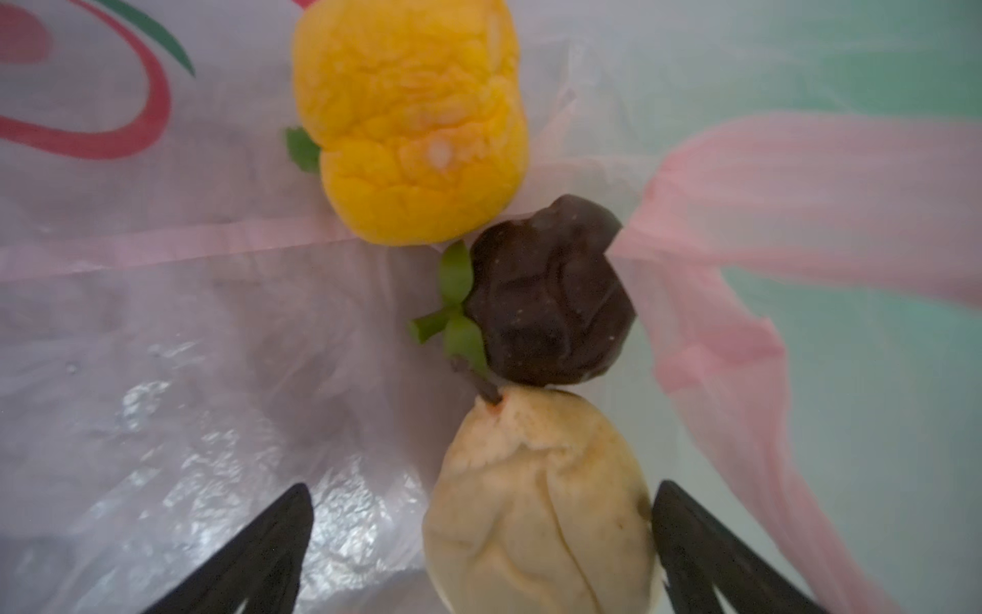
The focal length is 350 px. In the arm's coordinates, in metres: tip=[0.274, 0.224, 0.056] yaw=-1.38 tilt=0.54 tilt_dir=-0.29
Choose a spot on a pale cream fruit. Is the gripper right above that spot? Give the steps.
Pale cream fruit: pixel (536, 505)
Where the gripper would land: (479, 499)
Error right in the image ~ 0.010 m
Error up in the image ~ 0.004 m
Image right, in the arm's axes = (cos(yaw), sin(yaw)) = (cos(-1.38), sin(-1.38)) = (0.190, -0.982)
Image up, in the arm's axes = (-sin(yaw), cos(yaw)) = (0.982, 0.190)
Move = error right * image right + error up * image up = 0.010 * (0.190, -0.982) + 0.004 * (0.982, 0.190) = (0.006, -0.009) m
Target = tip + move = (0.274, 0.224) + (0.006, -0.009) = (0.280, 0.215) m
Length of the move = sqrt(0.006**2 + (-0.009)**2) = 0.011 m
Lined up (within 0.02 m)? 0.011 < 0.02, so yes
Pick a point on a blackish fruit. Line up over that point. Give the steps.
Blackish fruit: pixel (553, 292)
Where the gripper would land: (479, 499)
Error right in the image ~ 0.019 m
Error up in the image ~ 0.053 m
Image right, in the arm's axes = (cos(yaw), sin(yaw)) = (cos(-1.38), sin(-1.38)) = (0.190, -0.982)
Image up, in the arm's axes = (-sin(yaw), cos(yaw)) = (0.982, 0.190)
Move = error right * image right + error up * image up = 0.019 * (0.190, -0.982) + 0.053 * (0.982, 0.190) = (0.056, -0.009) m
Target = tip + move = (0.274, 0.224) + (0.056, -0.009) = (0.330, 0.215) m
Length of the move = sqrt(0.056**2 + (-0.009)**2) = 0.057 m
Lined up to begin with (within 0.02 m)? 0.057 >= 0.02, so no
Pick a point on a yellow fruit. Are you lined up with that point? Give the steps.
Yellow fruit: pixel (409, 116)
Where the gripper would land: (479, 499)
Error right in the image ~ -0.020 m
Error up in the image ~ 0.092 m
Image right, in the arm's axes = (cos(yaw), sin(yaw)) = (cos(-1.38), sin(-1.38)) = (0.190, -0.982)
Image up, in the arm's axes = (-sin(yaw), cos(yaw)) = (0.982, 0.190)
Move = error right * image right + error up * image up = -0.020 * (0.190, -0.982) + 0.092 * (0.982, 0.190) = (0.087, 0.037) m
Target = tip + move = (0.274, 0.224) + (0.087, 0.037) = (0.361, 0.261) m
Length of the move = sqrt(0.087**2 + 0.037**2) = 0.095 m
Lined up (within 0.02 m)? 0.095 >= 0.02, so no
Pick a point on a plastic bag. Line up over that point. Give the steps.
Plastic bag: pixel (159, 372)
Where the gripper would land: (479, 499)
Error right in the image ~ -0.094 m
Error up in the image ~ 0.030 m
Image right, in the arm's axes = (cos(yaw), sin(yaw)) = (cos(-1.38), sin(-1.38)) = (0.190, -0.982)
Image up, in the arm's axes = (-sin(yaw), cos(yaw)) = (0.982, 0.190)
Move = error right * image right + error up * image up = -0.094 * (0.190, -0.982) + 0.030 * (0.982, 0.190) = (0.012, 0.098) m
Target = tip + move = (0.274, 0.224) + (0.012, 0.098) = (0.286, 0.322) m
Length of the move = sqrt(0.012**2 + 0.098**2) = 0.099 m
Lined up to begin with (within 0.02 m)? 0.099 >= 0.02, so no
